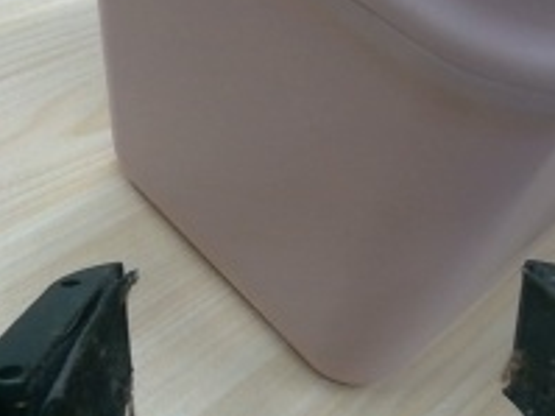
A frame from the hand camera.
Estimate depth: point x=531, y=294. (Unit: m)
Answer: 0.094
Could you estimate how far point x=124, y=233 is from the camera in m?
Answer: 0.233
Depth of point x=324, y=350 from the viewer in m?
Answer: 0.192
What's the depth of point x=450, y=138 in this frame in m?
Answer: 0.121
Let me know the depth of point x=257, y=99. (Unit: m)
Answer: 0.156
